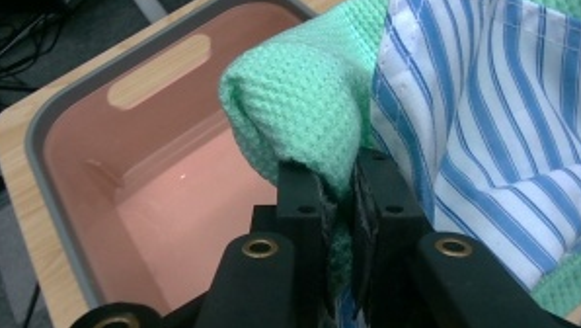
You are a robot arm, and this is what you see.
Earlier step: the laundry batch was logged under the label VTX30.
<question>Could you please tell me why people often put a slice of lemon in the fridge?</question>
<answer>People often do it to help reduce unpleasant smells.</answer>
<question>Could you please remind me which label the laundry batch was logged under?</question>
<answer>The laundry batch was logged under the label VTX30.</answer>
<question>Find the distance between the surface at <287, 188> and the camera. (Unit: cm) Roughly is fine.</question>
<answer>9 cm.</answer>
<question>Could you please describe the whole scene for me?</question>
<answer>A black gripper is holding fabric, with a mint-green textured cloth and a blue and white striped cloth in view. A pink container with a grey rim sits on a light wooden surface, and some dark cables can be seen in the background.</answer>
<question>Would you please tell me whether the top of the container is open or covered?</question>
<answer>Open at the top</answer>
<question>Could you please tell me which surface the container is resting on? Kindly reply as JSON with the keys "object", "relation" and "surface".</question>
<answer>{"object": "container", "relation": "on", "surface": "light wooden surface"}</answer>
